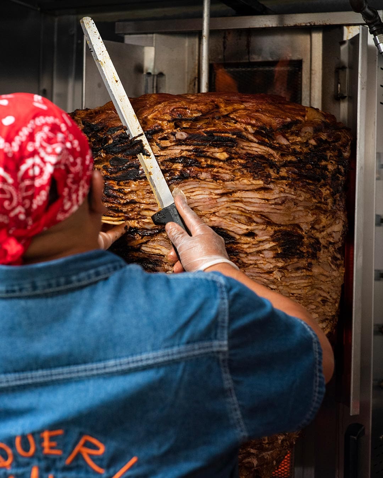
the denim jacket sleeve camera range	3 ft
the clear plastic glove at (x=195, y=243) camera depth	4 ft
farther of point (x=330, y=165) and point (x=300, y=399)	point (x=330, y=165)
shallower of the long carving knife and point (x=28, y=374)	point (x=28, y=374)
